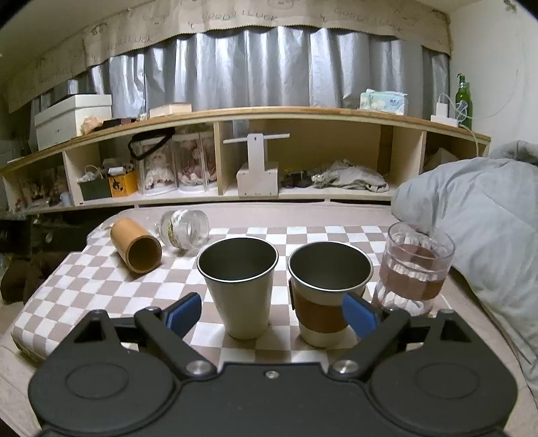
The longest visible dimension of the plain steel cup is 11.0 centimeters.
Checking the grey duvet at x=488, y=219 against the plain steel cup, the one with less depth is the plain steel cup.
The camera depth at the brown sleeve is 22.9 centimeters.
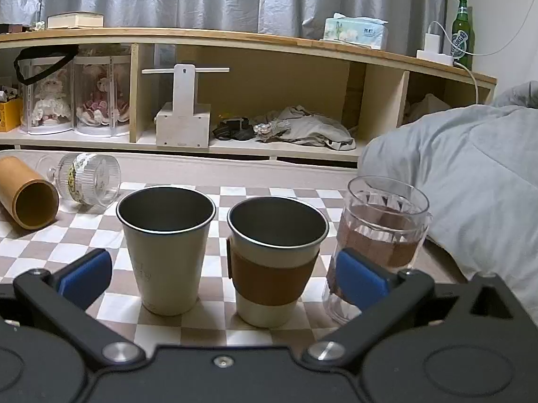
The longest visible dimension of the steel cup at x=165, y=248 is 11.6 centimeters.
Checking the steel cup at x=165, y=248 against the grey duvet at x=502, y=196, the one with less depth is the steel cup.
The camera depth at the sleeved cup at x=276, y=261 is 25.3 centimeters.
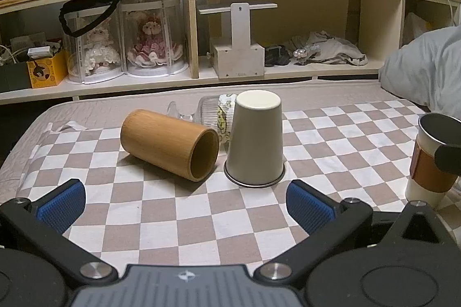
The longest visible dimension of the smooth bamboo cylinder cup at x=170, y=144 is 13.6 centimeters.
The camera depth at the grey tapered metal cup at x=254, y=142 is 35.2 centimeters.
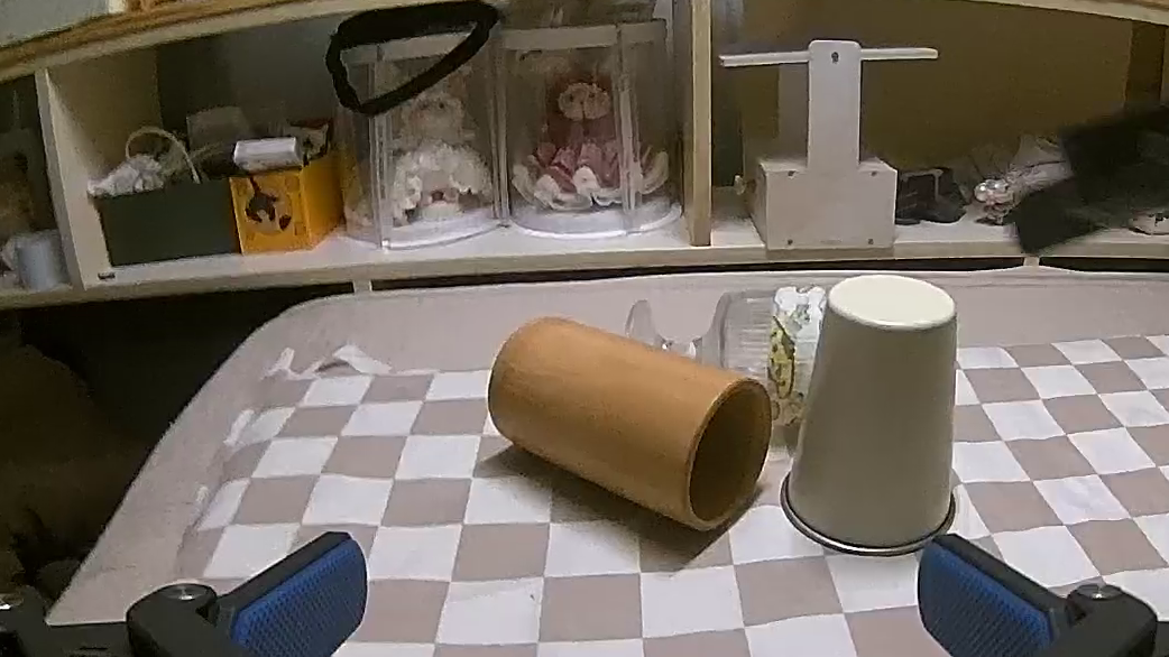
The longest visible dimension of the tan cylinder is 13.5 centimeters.
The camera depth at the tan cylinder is 35.2 centimeters.
